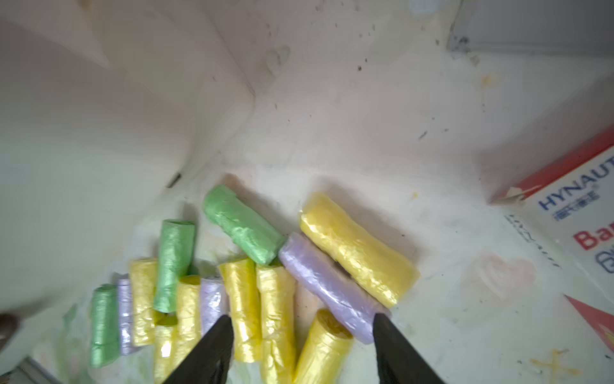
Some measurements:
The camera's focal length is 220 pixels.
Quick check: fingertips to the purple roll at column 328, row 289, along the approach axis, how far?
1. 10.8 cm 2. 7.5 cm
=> 2
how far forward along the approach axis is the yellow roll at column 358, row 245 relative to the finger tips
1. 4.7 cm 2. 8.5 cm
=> 2
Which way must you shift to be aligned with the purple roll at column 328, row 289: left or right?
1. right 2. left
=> 1
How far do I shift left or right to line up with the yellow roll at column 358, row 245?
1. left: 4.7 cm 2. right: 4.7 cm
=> 2
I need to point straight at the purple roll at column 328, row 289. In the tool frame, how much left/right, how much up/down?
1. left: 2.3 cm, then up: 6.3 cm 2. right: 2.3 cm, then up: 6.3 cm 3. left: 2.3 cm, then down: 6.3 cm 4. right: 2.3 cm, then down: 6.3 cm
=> 4
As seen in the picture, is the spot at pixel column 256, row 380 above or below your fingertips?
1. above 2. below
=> 2
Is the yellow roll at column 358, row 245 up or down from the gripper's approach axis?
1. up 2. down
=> 2
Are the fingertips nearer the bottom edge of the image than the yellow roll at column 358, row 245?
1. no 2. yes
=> 2
